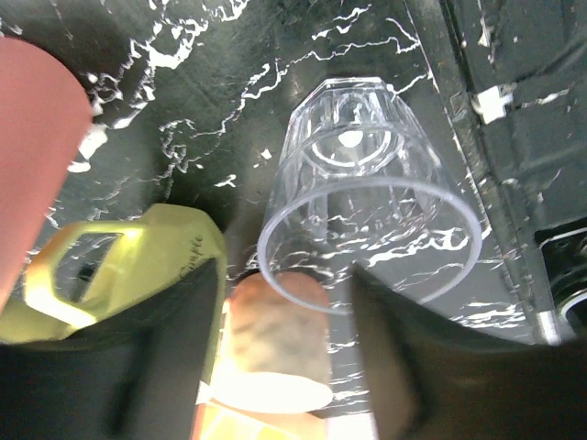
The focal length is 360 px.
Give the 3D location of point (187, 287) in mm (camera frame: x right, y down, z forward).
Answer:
(-30, 20, 108)

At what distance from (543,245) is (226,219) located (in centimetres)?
23.9

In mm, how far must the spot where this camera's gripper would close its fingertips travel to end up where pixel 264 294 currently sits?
136

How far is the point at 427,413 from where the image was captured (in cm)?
6.3

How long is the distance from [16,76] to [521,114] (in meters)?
0.242

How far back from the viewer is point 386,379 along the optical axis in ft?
0.271

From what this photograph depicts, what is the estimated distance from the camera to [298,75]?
17.7cm

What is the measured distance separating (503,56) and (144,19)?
0.549 ft

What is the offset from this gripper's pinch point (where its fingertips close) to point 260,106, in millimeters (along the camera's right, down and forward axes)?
(-12, -80, 41)

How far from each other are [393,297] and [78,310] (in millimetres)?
139

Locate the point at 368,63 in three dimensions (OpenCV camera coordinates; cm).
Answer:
(3.9, -7.6, 17.1)

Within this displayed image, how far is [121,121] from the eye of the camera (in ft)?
0.658

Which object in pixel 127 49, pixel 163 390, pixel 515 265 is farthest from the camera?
pixel 515 265

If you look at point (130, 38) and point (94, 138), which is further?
point (94, 138)

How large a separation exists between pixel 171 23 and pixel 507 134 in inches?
7.23

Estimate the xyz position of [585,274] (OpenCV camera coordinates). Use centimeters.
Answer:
(24.0, 4.2, 28.5)

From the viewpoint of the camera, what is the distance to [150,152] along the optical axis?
21.6 cm

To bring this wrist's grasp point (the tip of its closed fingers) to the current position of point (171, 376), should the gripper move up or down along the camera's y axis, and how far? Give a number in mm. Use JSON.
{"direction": "down", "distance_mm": 18}

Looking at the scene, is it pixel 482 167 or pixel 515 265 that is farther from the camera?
pixel 515 265

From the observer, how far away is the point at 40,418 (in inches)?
1.81

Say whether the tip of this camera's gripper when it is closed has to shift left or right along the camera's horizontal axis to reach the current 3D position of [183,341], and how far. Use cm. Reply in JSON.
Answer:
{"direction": "left", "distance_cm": 2.5}

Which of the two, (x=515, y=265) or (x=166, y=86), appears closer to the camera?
(x=166, y=86)

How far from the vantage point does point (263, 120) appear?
7.75 inches

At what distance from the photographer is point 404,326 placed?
79mm

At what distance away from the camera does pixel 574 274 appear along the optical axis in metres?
0.287

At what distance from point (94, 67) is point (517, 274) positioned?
13.01 inches

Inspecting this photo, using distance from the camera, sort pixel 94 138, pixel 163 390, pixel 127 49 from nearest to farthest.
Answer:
pixel 163 390
pixel 127 49
pixel 94 138
